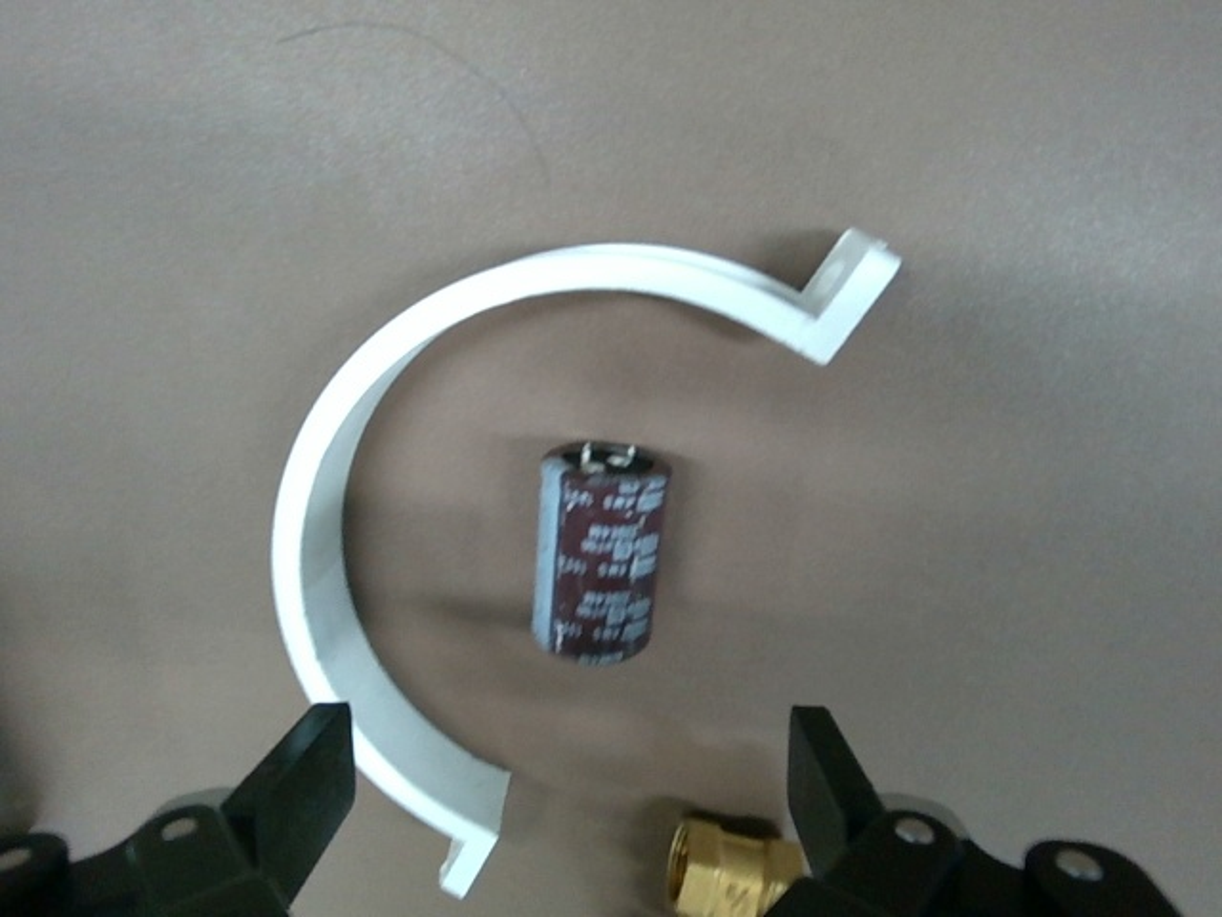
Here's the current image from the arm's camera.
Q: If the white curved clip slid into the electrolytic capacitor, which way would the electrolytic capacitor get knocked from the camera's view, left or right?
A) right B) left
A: A
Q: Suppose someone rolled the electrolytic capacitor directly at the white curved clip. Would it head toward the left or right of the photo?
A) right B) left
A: B
